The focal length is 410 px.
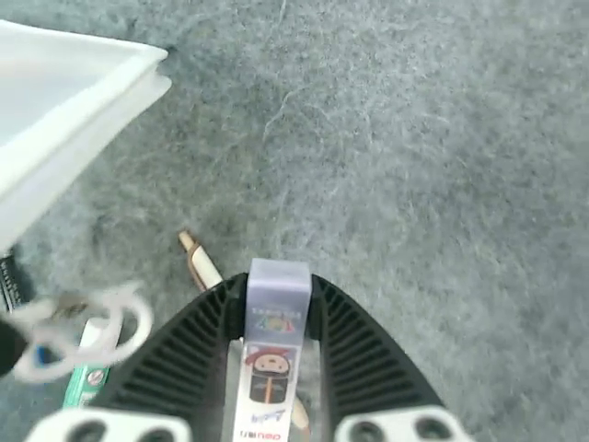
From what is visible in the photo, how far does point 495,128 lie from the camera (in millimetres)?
251

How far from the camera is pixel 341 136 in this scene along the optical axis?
0.826 ft

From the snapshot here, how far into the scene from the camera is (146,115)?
0.827 ft

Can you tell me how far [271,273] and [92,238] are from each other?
176 mm

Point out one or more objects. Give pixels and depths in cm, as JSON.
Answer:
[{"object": "small rectangular eraser", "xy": [274, 322], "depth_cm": 12.3}]

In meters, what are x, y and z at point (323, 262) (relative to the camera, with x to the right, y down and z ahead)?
(0.012, 0.025, 0.254)

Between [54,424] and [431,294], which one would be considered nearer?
[54,424]

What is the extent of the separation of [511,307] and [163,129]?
23.8 cm

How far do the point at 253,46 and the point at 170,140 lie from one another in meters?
0.07

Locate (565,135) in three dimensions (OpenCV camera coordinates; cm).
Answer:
(15.8, -5.2, 25.1)

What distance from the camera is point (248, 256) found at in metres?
0.25

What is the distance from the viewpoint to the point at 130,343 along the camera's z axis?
0.25 m

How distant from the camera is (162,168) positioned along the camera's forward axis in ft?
0.83

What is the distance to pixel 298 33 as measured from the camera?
24.9 cm

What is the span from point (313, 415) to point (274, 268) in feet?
0.54

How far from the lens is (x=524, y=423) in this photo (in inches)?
10.08

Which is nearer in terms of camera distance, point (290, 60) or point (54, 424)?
point (54, 424)
